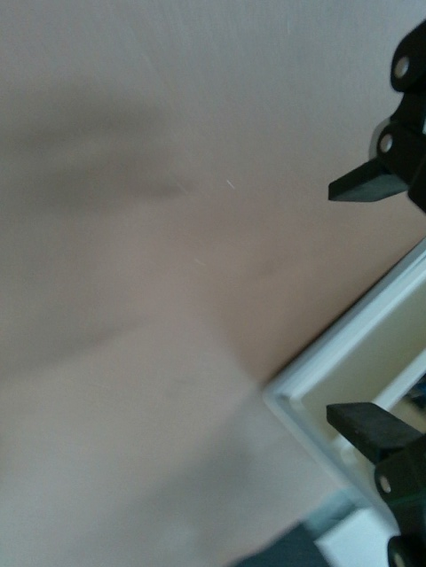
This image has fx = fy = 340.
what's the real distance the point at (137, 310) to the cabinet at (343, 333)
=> approx 22.5 cm
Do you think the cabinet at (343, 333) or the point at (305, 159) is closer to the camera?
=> The point at (305, 159) is nearer.
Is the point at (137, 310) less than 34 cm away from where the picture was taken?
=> yes
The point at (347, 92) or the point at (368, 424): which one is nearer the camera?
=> the point at (368, 424)
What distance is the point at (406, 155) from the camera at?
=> 9.5 cm, roughly.
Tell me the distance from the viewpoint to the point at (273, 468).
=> 47.6 cm, roughly.
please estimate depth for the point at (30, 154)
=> That's 16.4 cm.
